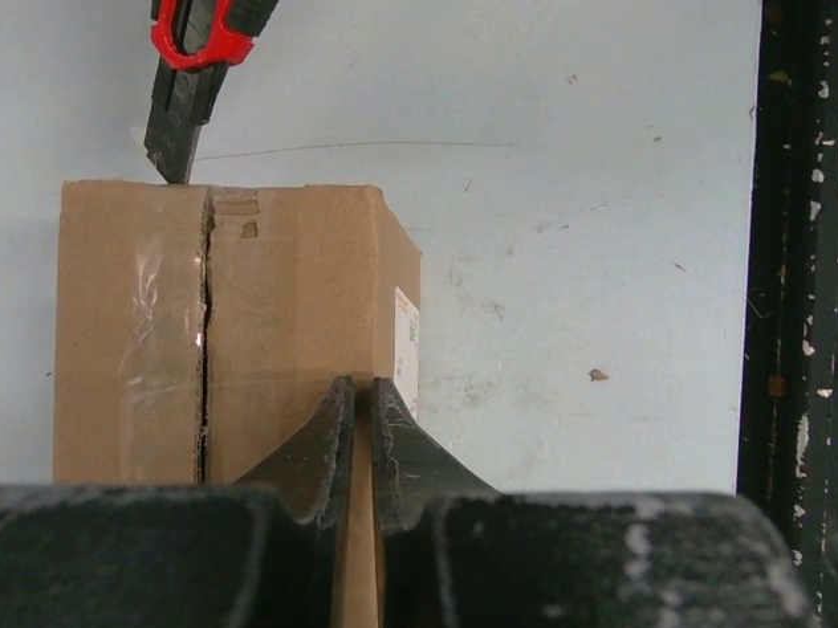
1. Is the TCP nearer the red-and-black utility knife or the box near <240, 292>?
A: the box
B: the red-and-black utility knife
A
